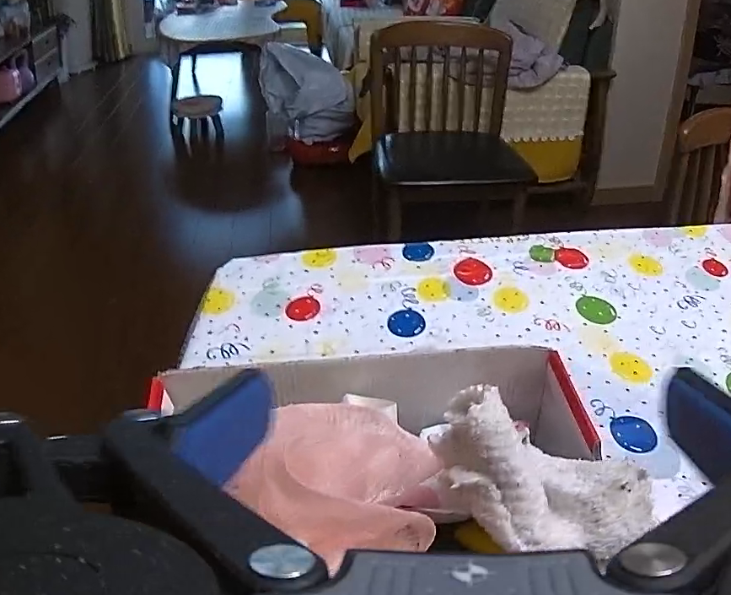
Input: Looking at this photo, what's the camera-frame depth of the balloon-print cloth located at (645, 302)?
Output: 0.63 m
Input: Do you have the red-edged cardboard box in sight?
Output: Yes
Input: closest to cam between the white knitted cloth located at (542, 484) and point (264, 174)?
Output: The white knitted cloth located at (542, 484)
